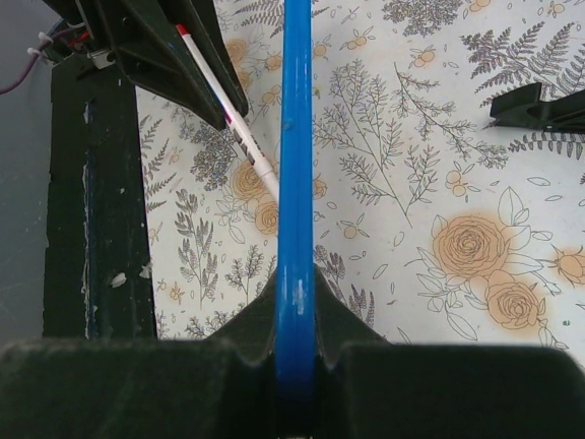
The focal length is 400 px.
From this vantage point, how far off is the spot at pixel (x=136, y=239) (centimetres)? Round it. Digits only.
36
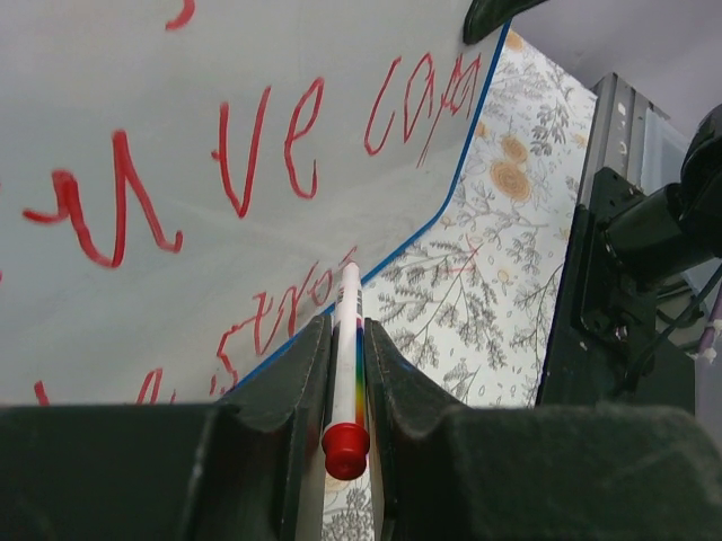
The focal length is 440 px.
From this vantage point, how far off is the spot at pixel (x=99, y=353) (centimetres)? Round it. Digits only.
12
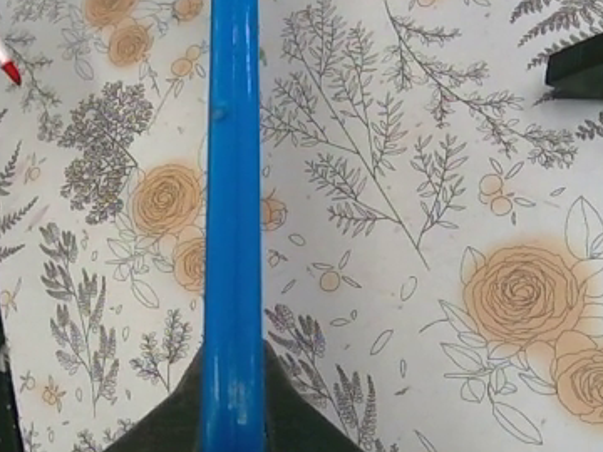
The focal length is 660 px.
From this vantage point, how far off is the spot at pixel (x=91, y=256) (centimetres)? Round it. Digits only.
33
